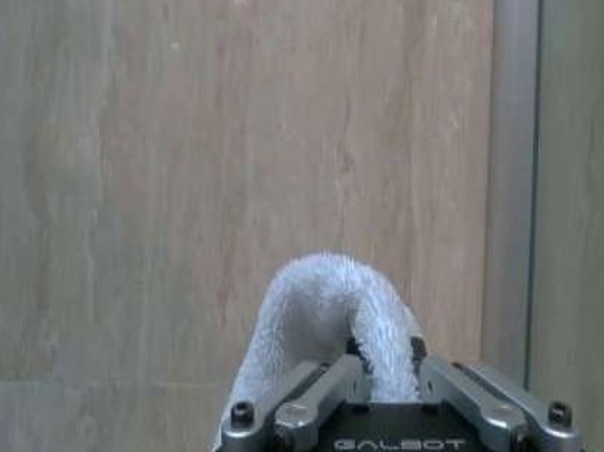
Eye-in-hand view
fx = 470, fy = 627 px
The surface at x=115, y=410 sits 428 mm from the camera.
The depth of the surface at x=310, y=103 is 427 mm.
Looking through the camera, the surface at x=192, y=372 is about 428 mm away.
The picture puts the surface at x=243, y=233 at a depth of 427 mm.
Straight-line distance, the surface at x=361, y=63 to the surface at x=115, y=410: 314 mm.
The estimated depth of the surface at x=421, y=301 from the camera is 430 mm.
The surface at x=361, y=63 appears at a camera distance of 427 mm.
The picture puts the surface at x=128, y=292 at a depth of 426 mm.
